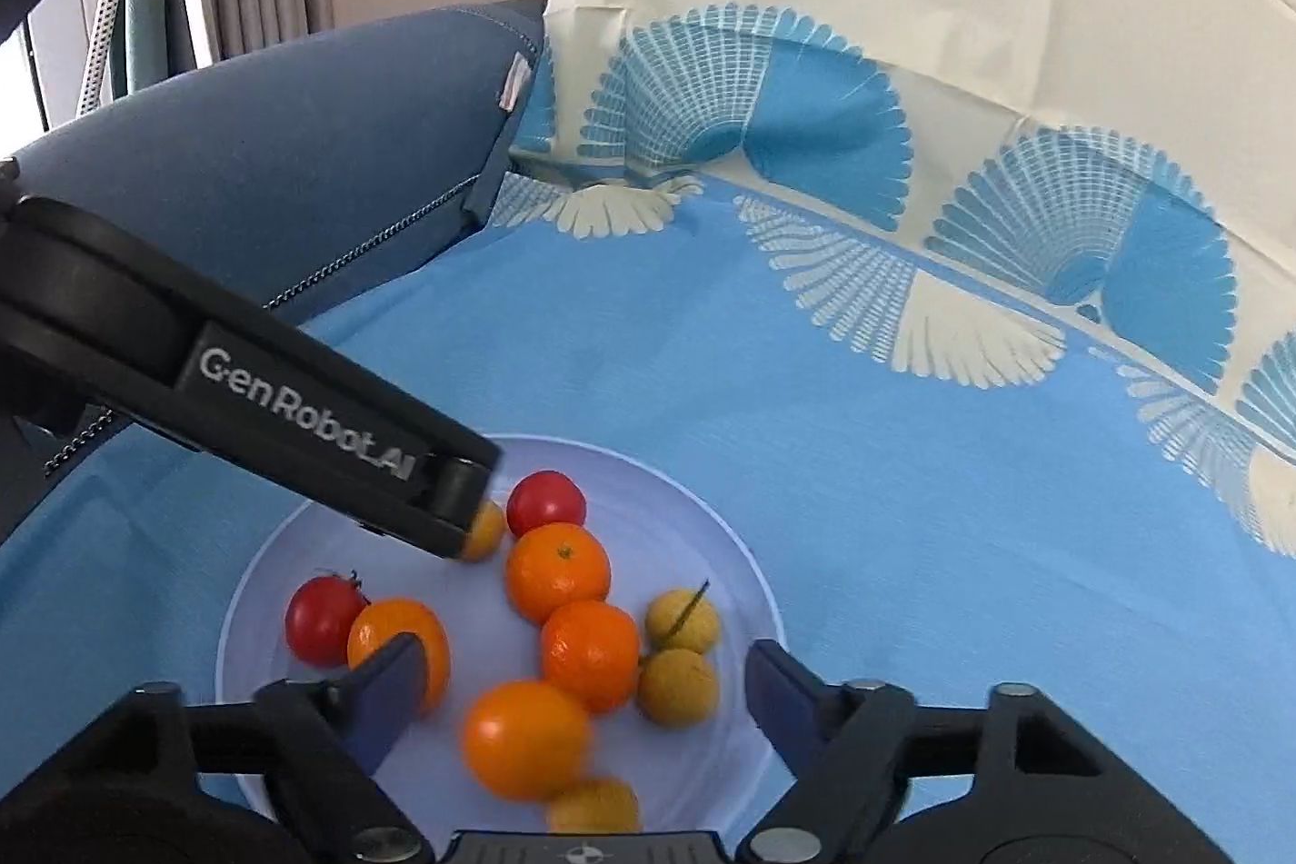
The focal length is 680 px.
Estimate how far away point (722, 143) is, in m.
0.452
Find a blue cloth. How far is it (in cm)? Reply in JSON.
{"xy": [945, 537], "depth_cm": 28.2}
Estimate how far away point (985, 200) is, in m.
0.394
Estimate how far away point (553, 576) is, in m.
0.232
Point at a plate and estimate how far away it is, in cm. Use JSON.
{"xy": [692, 779], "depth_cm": 20.0}
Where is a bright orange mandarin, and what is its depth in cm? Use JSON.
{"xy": [586, 640], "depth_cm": 20.9}
